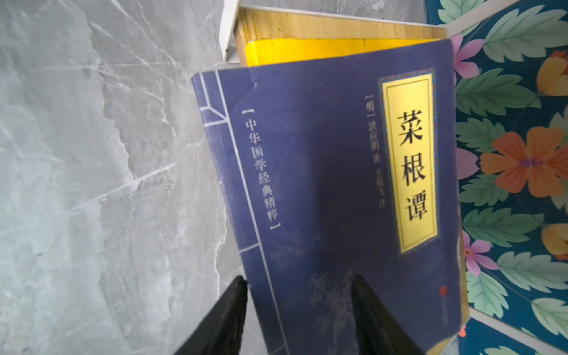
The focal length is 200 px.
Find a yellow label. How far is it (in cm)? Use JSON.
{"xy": [407, 94], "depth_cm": 11.1}
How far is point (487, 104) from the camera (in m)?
0.234
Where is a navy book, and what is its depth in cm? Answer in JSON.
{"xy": [332, 136], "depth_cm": 10.0}
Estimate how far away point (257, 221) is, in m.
0.088
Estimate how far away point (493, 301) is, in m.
0.277
